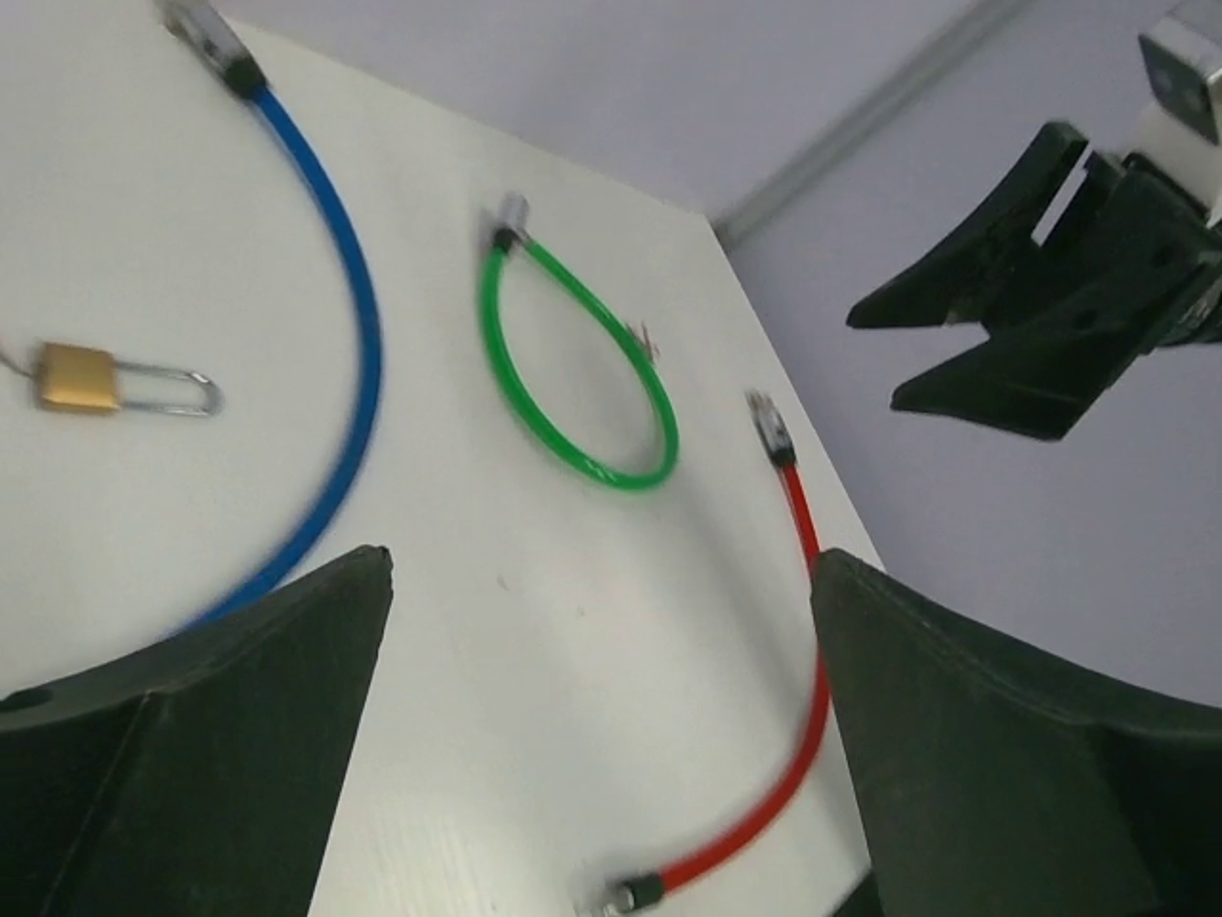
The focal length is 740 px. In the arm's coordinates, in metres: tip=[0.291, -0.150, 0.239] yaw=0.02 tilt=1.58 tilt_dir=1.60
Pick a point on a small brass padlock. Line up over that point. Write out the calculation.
Small brass padlock: pixel (73, 377)
Going straight down, the gripper lands at: (198, 813)
Gap right in the image ≈ -0.110 m
Gap up in the image ≈ 0.150 m
Image right, in the arm's axes = (cos(yaw), sin(yaw)) = (cos(0.02), sin(0.02)) = (1.000, 0.020)
Image up, in the arm's axes = (-sin(yaw), cos(yaw)) = (-0.020, 1.000)
Move = gap right * image right + gap up * image up = -0.110 * (1.000, 0.020) + 0.150 * (-0.020, 1.000) = (-0.113, 0.148) m
Goal = tip + move = (0.291, -0.150) + (-0.113, 0.148) = (0.178, -0.002) m
Length of the move = sqrt((-0.113)^2 + 0.148^2) = 0.186 m
Lined up before moving (within 0.02 m)? 0.186 >= 0.02, so no
